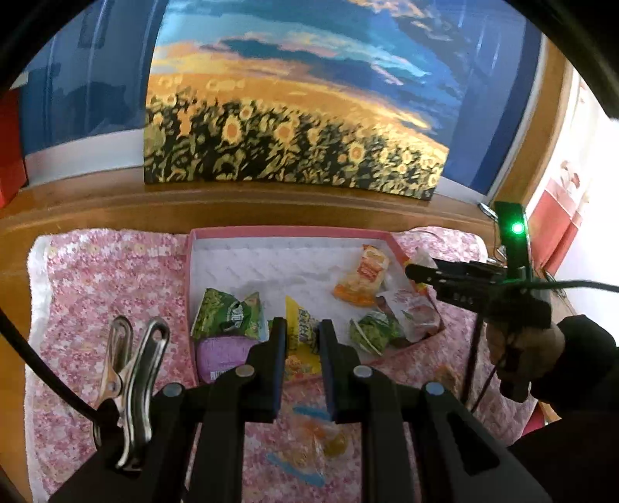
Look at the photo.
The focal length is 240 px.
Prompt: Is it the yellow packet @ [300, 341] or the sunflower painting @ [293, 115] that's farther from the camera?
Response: The sunflower painting.

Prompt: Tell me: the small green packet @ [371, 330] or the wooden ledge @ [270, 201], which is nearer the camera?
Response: It's the small green packet.

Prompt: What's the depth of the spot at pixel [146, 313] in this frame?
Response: The camera is 0.196 m from the spot at pixel [146, 313].

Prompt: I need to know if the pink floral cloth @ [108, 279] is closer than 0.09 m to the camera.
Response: nope

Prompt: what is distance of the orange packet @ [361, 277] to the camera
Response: Close to 0.281 m.

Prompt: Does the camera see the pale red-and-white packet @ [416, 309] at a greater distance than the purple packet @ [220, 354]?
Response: yep

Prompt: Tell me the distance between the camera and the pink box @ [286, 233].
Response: The depth is 0.293 m.

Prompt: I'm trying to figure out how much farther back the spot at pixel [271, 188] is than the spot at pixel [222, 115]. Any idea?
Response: by 0.067 m

